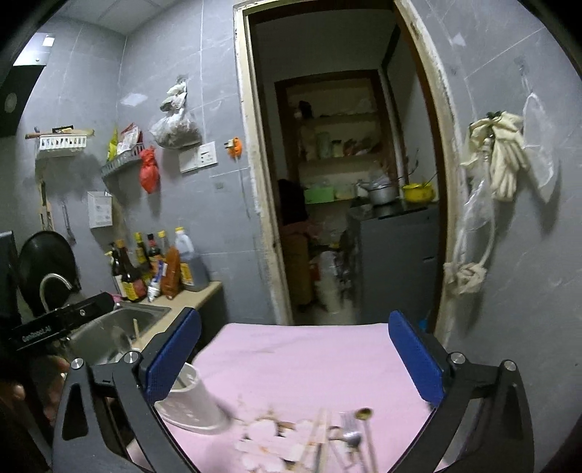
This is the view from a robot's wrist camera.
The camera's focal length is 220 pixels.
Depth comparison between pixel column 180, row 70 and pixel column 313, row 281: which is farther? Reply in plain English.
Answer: Pixel column 313, row 281 is deeper.
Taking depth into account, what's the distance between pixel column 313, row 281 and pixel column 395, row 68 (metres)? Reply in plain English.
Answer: 1.843 m or so.
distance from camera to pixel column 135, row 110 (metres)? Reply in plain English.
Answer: Roughly 0.726 m from the viewpoint.
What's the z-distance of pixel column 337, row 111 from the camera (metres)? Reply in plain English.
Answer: 1.761 m or so.
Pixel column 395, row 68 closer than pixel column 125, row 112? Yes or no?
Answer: No
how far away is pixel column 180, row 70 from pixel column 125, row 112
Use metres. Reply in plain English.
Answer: Roughly 0.383 m in a straight line.
